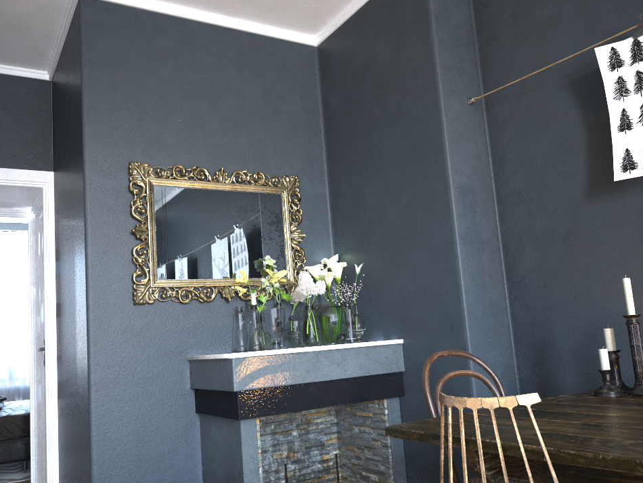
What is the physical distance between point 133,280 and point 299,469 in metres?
1.41

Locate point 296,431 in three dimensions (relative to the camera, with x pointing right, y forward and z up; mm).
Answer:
(-142, 3432, -1092)

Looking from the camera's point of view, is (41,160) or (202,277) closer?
(202,277)

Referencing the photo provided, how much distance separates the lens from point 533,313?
2.87m

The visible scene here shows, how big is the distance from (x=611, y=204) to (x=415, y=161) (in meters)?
1.00

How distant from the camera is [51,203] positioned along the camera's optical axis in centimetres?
405

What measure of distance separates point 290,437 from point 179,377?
0.74 meters

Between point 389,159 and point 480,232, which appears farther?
point 389,159

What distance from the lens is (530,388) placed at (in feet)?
9.42

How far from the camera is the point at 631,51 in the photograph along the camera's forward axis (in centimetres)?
238

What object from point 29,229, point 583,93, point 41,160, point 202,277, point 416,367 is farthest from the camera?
point 29,229

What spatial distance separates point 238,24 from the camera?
376 centimetres

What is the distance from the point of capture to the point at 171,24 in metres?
3.54

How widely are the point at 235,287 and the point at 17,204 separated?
7.82ft

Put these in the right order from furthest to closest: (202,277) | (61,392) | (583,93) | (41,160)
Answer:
(41,160) → (61,392) → (202,277) → (583,93)

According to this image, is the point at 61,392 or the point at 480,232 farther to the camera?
the point at 61,392

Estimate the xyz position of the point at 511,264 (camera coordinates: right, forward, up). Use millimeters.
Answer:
(945, 2989, -115)

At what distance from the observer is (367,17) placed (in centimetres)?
357

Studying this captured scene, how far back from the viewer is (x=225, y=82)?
3.66m

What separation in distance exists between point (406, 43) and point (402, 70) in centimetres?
14

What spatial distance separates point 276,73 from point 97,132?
1.22m

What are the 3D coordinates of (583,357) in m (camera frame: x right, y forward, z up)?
(1.15, 2.63, -0.51)

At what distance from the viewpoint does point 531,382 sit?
9.40 feet
